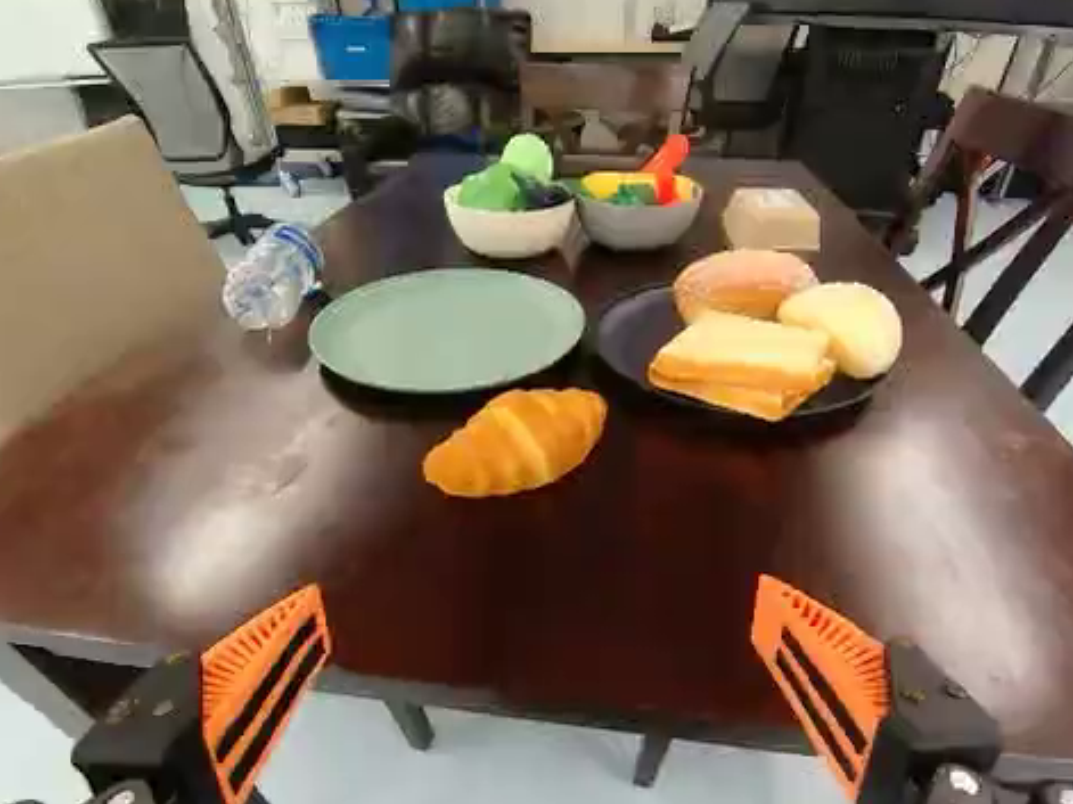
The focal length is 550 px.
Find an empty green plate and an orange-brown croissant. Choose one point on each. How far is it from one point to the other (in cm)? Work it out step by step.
Empty green plate: pixel (447, 329), depth ≈ 53.2 cm
Orange-brown croissant: pixel (515, 445), depth ≈ 34.3 cm
Difference in the image plane ≈ 14.8 cm
Depth difference = 53.2 − 34.3 = 18.9 cm
Straight-line distance = √(difference in the image plane² + depth difference²) = √(14.8² + 18.9²) = 24.0 cm
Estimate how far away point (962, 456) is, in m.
0.382
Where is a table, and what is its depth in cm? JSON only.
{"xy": [208, 509], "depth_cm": 34.5}
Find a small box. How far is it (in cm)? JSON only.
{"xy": [768, 222], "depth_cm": 60.8}
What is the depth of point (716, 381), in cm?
40.0
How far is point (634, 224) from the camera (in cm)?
65.7
